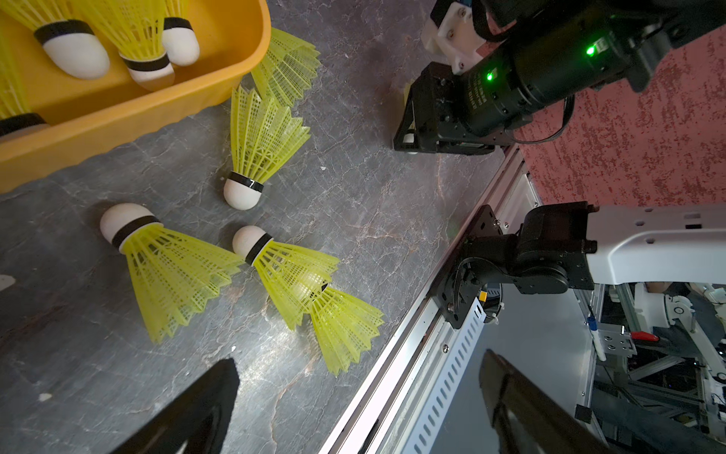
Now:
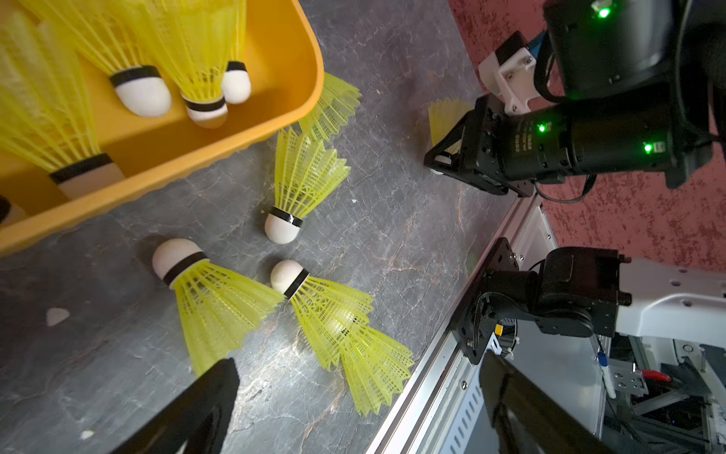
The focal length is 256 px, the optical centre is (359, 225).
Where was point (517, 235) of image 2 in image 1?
[502, 203]
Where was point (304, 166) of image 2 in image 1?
[257, 125]
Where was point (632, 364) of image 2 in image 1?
[621, 327]
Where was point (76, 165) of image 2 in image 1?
[1, 123]
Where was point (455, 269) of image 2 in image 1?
[435, 237]
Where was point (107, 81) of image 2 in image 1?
[33, 39]
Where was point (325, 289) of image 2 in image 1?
[291, 253]
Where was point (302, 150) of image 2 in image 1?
[253, 109]
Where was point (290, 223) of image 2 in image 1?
[250, 187]
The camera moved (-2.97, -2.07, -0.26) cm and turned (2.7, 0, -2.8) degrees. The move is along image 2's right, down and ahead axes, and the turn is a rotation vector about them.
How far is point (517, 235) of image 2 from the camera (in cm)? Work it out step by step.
Match in image 1: (502, 203)
Lens distortion: small
With the camera's turn undone = (502, 203) rotated by (-2.7, 0, 2.8) degrees = (502, 222)
Disparity in x = 502 − 517 = -15 px
Pixels from centre = 502 − 359 = 143 px
Depth = (focal length × move right − pixels from centre × move ahead) ÷ disparity = (256 × (-2.97) − 143 × (-0.26)) ÷ (-15) = (-760.32 − (-37.18)) ÷ (-15) = -723.14 ÷ (-15) = 48.2 cm
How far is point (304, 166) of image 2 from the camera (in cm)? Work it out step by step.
Match in image 1: (257, 125)
Lens distortion: small
With the camera's turn undone = (257, 125) rotated by (-2.7, 0, 2.8) degrees = (263, 134)
Disparity in x = 263 − 304 = -41 px
Pixels from centre = 263 − 359 = -96 px
Depth = (focal length × move right − pixels from centre × move ahead) ÷ disparity = (256 × (-2.97) − (-96) × (-0.26)) ÷ (-41) = (-760.32 − 24.96) ÷ (-41) = -785.28 ÷ (-41) = 19.2 cm
